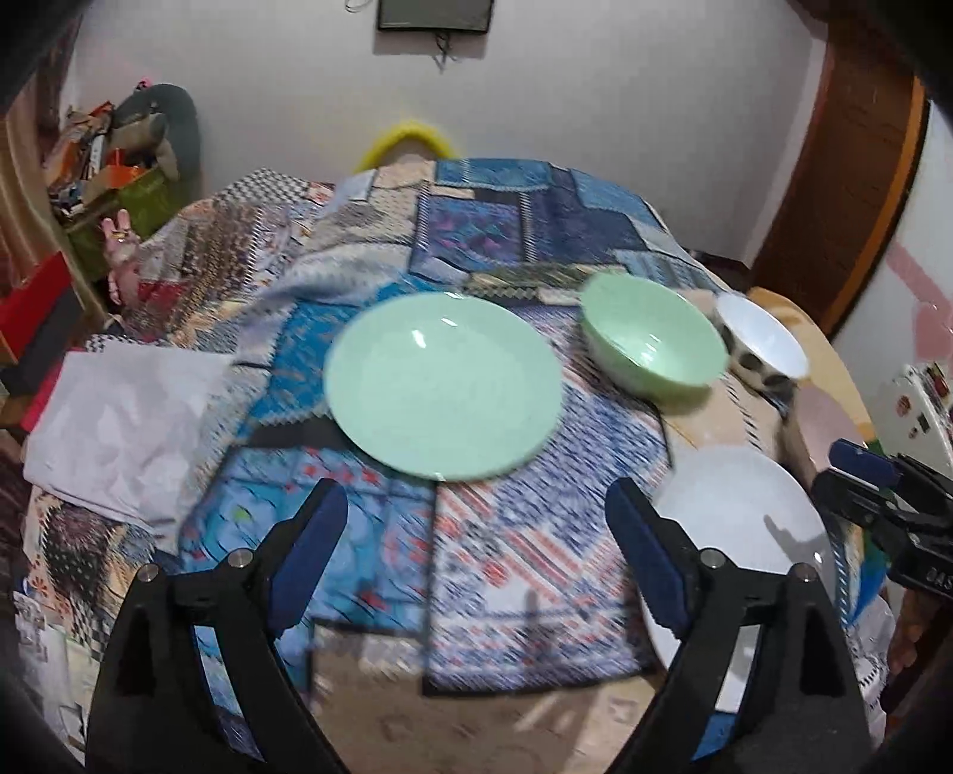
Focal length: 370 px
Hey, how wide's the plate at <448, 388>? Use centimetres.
18.1 centimetres.
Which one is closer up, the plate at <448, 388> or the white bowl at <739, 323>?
The plate.
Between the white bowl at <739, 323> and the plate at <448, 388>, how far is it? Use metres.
0.373 metres.
